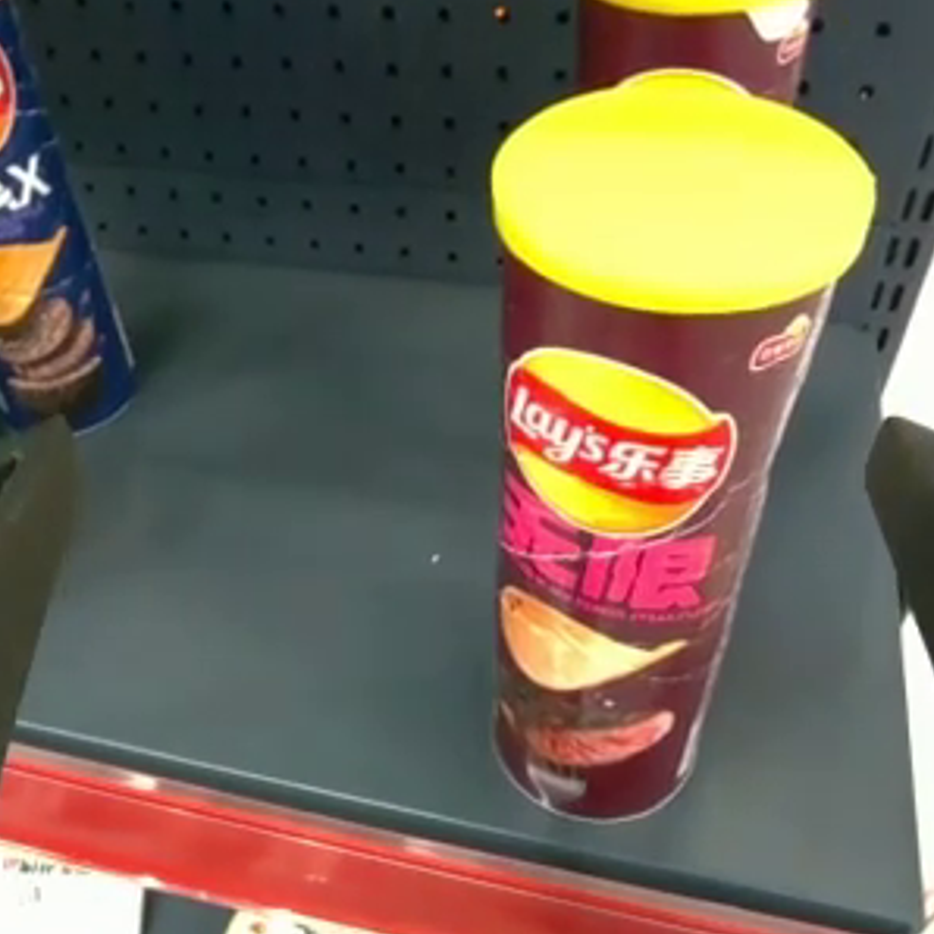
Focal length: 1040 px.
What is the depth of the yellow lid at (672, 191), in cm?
17.8
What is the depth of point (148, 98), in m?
0.504
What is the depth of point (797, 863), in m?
0.309
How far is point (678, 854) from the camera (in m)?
0.312
